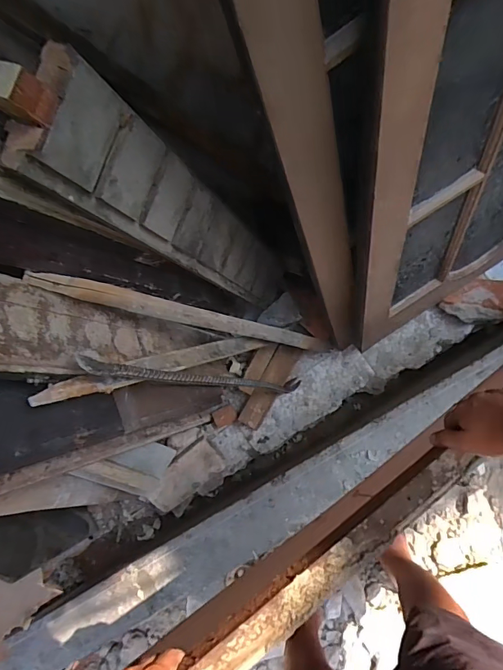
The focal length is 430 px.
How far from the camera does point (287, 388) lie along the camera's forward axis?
48.57 inches

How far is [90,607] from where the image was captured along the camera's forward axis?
1039 millimetres

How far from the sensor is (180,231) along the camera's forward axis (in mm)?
696

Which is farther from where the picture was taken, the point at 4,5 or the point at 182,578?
the point at 182,578

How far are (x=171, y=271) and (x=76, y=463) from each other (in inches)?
16.26

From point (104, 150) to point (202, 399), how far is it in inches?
28.63

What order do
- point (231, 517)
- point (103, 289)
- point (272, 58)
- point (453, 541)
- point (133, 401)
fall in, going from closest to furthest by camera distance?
point (272, 58), point (103, 289), point (133, 401), point (231, 517), point (453, 541)

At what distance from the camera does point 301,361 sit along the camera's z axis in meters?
1.24

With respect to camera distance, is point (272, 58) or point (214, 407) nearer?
point (272, 58)

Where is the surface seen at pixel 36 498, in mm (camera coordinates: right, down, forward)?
(-426, 324, 857)

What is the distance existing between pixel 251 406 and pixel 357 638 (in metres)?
0.66

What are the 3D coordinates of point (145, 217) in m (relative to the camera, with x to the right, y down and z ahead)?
(-0.149, -0.165, 0.606)

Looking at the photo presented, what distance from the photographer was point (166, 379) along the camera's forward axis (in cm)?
74.0

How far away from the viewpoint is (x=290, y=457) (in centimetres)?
129.4

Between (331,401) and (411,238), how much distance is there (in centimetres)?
56.9

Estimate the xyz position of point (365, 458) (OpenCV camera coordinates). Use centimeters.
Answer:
(26.8, 28.9, 101.1)

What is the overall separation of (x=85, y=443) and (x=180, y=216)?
39.8 cm

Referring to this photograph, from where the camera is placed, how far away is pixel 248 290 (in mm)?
1013

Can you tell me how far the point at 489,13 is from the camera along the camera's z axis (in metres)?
0.48

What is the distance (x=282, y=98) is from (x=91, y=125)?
20.6cm

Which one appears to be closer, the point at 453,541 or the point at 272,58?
the point at 272,58

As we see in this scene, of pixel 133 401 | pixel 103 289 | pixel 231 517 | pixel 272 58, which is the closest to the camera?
pixel 272 58

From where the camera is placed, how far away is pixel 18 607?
2.897ft
